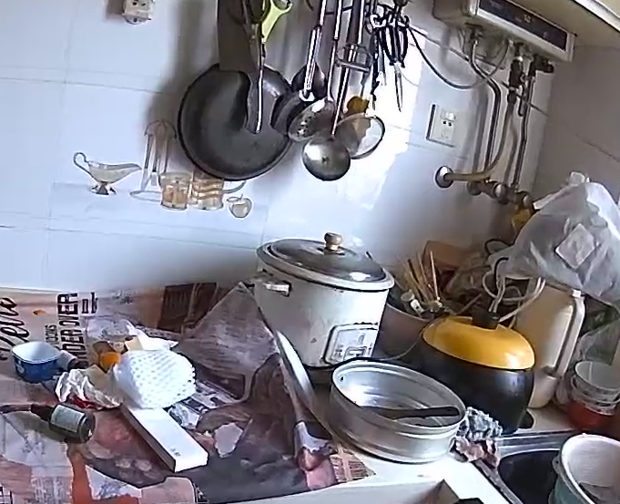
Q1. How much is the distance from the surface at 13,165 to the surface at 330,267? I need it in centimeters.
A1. About 60.1 cm.

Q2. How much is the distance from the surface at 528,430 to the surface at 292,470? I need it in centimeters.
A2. About 54.2 cm.

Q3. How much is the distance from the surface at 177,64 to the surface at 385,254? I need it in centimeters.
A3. About 61.5 cm.

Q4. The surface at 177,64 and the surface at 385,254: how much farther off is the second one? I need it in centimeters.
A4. About 28.5 cm.

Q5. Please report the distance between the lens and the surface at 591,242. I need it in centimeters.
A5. About 98.4 cm.

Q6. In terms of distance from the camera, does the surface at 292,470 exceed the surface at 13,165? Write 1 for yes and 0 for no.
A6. 0

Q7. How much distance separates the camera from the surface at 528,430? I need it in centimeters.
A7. About 97.8 cm.

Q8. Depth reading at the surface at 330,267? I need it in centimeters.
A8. About 92.5 cm.

